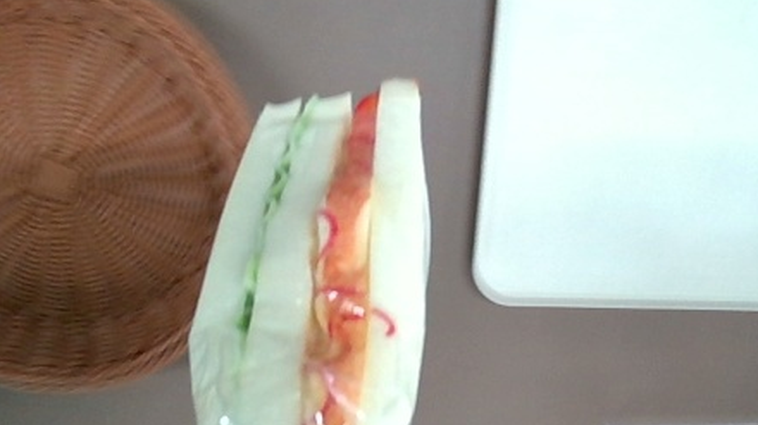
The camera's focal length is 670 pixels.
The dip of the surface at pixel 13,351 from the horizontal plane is 54 deg.
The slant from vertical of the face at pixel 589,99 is 90 deg.
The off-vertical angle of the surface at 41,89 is 87 deg.
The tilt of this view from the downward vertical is 14 deg.
